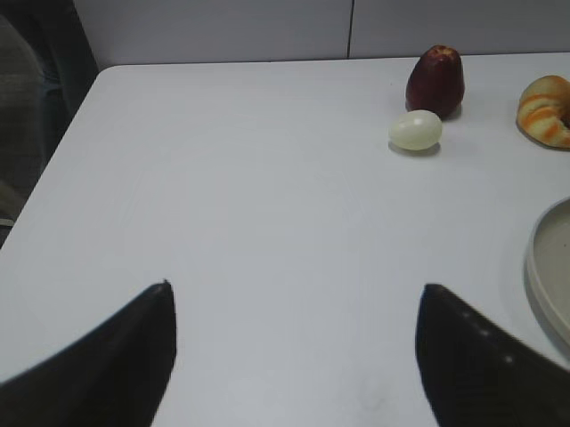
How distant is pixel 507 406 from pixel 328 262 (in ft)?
1.160

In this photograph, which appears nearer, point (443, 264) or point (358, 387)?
point (358, 387)

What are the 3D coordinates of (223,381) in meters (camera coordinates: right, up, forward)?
(-0.051, -0.143, 0.350)

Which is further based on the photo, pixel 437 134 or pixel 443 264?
pixel 437 134

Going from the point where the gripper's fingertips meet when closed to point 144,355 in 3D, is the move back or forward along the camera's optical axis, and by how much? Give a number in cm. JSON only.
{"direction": "back", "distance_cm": 2.2}

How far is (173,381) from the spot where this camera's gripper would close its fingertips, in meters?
0.273

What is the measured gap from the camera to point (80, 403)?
0.228ft

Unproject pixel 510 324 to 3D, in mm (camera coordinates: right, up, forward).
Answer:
(191, -105, 378)

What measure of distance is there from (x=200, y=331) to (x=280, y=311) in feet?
0.232

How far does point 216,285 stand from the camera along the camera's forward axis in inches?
16.22

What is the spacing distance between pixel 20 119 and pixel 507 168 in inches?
70.97

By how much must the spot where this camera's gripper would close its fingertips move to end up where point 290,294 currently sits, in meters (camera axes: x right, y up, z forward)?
(0.001, -0.054, 0.283)

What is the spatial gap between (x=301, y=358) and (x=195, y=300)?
0.364ft

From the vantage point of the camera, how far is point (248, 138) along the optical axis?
1.859 ft

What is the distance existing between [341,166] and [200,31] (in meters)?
0.322

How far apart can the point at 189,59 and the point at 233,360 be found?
0.503m

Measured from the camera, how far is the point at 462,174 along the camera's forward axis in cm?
50.9

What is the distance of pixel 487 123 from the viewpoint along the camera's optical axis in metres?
0.577

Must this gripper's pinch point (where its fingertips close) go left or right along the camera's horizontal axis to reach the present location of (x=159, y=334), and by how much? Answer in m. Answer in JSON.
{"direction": "left", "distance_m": 0.033}

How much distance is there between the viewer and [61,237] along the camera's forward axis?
456 millimetres

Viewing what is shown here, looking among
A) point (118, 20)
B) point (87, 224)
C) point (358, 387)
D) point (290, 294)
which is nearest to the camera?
point (358, 387)

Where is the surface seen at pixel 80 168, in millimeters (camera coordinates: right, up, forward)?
(-250, 40, 532)

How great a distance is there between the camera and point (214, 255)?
43.6 cm

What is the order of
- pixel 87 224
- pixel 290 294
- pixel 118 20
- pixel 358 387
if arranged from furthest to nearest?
pixel 118 20 → pixel 87 224 → pixel 290 294 → pixel 358 387

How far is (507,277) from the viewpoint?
1.349 ft

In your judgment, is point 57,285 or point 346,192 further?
point 346,192

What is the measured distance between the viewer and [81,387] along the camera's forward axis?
0.234 ft
